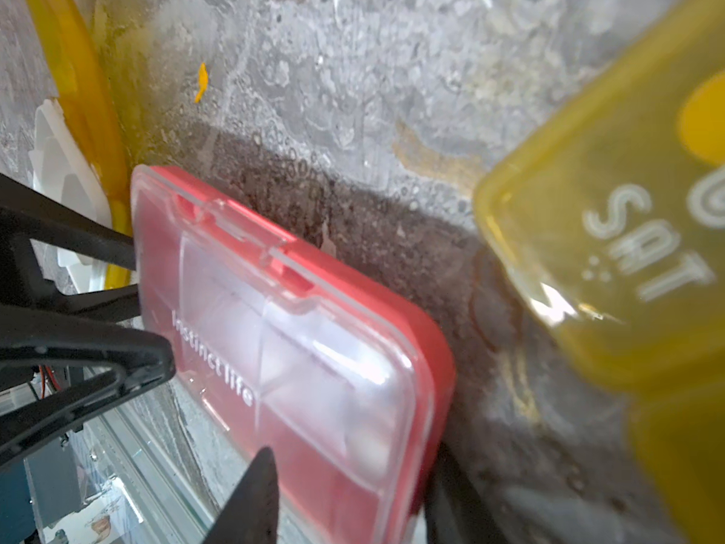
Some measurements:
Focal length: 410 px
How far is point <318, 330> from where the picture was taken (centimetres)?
8.6

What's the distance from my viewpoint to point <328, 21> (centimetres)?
9.1

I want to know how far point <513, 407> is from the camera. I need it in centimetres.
8.4

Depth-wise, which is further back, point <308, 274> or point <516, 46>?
point <308, 274>

